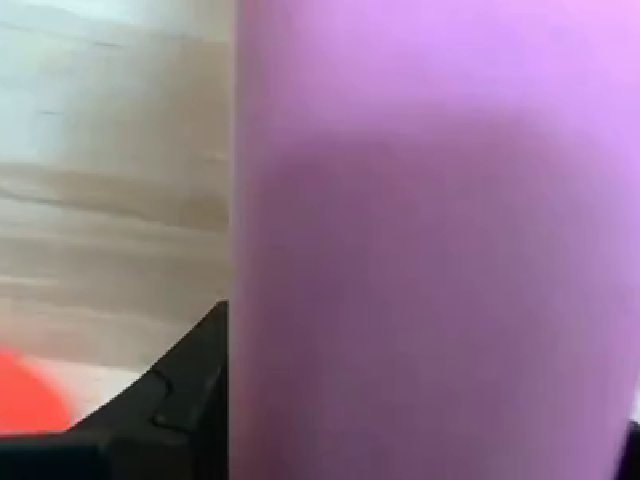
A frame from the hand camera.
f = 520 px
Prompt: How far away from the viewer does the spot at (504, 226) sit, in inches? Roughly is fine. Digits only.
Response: 2

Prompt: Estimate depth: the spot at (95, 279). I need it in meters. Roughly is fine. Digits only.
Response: 0.13

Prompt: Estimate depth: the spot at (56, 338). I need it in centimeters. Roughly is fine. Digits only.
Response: 14

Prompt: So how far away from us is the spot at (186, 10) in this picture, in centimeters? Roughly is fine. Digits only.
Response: 11

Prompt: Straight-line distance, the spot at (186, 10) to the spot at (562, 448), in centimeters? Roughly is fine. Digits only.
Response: 11

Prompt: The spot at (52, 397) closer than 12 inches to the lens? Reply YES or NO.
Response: YES

